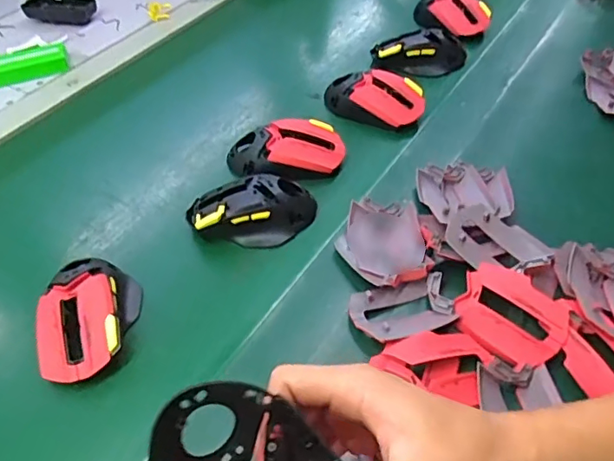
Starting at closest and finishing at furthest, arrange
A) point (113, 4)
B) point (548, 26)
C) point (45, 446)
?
1. point (45, 446)
2. point (548, 26)
3. point (113, 4)

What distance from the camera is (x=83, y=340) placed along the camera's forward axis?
1.305 feet

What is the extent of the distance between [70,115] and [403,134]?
36.8cm

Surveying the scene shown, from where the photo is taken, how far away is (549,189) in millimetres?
523

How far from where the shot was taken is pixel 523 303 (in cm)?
39.9

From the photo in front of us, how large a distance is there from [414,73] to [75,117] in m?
0.400

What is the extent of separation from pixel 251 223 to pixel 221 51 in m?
0.506

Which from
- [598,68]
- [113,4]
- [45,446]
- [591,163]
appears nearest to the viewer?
[45,446]

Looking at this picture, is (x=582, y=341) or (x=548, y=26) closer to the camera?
(x=582, y=341)

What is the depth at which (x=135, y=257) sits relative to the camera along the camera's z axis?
48.1 centimetres

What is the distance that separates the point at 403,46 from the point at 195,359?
44.7 centimetres

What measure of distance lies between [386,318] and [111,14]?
65.3cm

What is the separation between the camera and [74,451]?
365 millimetres

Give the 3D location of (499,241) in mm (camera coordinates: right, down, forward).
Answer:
(161, 9, 451)

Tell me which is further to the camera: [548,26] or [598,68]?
[548,26]

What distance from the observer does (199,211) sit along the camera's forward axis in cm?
49.5

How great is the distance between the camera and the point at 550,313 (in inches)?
15.55

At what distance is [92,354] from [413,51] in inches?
19.47

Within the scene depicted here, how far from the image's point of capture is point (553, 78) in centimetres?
63.6

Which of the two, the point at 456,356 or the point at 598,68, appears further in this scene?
the point at 598,68

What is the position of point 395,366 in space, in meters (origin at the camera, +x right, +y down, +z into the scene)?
(0.060, 0.093, 0.369)

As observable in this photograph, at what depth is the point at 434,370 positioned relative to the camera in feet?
1.223

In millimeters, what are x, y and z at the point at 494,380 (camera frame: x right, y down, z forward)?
(130, 104, 373)
